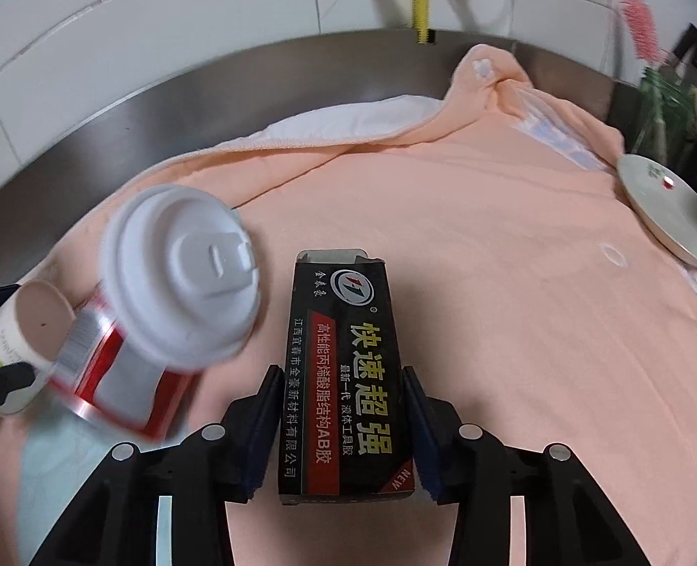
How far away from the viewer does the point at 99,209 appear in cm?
20.8

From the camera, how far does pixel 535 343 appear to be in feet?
0.485

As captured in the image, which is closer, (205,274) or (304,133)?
(205,274)

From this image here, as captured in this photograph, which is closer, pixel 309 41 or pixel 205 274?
pixel 205 274

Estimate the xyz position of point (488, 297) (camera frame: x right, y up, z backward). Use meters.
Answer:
(0.081, -0.008, -0.169)

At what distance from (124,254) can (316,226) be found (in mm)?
138

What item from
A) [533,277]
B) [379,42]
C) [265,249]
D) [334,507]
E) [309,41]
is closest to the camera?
[334,507]

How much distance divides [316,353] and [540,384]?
0.379ft

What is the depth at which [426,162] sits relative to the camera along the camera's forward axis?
0.836ft

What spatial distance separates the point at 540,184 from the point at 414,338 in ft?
0.651

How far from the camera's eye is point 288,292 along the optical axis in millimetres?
182

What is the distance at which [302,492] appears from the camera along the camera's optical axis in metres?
0.077

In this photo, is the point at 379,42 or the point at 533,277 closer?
the point at 533,277

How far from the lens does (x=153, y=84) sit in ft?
0.624

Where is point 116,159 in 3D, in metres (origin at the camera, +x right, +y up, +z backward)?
(-0.205, 0.113, -0.208)

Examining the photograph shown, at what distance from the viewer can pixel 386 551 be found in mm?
94

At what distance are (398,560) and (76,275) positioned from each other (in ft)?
0.970

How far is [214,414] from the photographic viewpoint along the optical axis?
0.137 metres

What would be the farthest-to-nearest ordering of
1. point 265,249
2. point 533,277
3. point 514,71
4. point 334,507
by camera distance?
point 514,71 > point 265,249 > point 533,277 > point 334,507

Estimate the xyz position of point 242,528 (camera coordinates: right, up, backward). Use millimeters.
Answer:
(-46, -108, -101)

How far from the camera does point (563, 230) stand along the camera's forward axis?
0.200 m

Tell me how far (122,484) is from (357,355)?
3.51 inches
